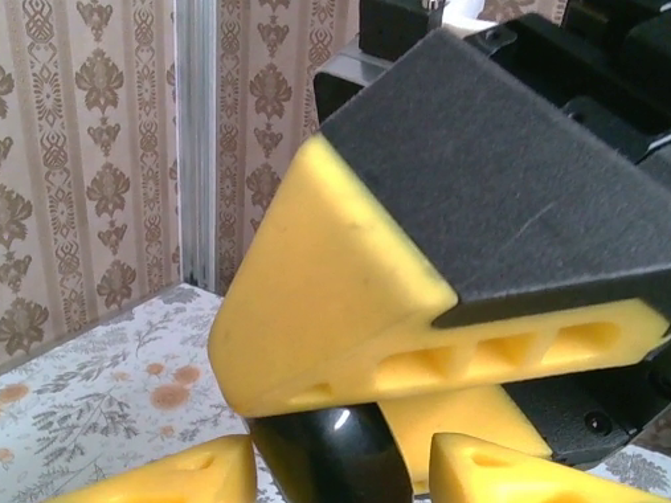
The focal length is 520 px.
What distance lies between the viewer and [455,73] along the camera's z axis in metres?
0.079

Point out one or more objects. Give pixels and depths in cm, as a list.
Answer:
- glossy black disc [336, 495]: 7.4 cm

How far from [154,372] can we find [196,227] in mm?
286

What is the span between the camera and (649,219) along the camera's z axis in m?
0.060

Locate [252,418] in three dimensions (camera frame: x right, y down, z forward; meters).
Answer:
(-0.013, 0.026, 0.079)

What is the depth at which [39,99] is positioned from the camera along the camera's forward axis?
0.558 metres

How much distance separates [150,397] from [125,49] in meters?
0.419

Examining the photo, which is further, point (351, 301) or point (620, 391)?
point (620, 391)

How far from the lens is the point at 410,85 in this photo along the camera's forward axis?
7.9 cm

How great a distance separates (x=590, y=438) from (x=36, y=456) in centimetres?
49.3

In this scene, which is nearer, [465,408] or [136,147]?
[465,408]

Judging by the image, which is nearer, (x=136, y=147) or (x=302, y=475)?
(x=302, y=475)

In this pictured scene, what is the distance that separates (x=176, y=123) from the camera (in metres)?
0.745

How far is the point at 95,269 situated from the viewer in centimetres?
68.3

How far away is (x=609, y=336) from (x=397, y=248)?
1.31 inches

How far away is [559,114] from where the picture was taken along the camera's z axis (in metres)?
0.072

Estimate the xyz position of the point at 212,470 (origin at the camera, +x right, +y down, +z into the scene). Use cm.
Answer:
(-1.8, 3.2, 7.3)

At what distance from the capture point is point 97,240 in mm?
671
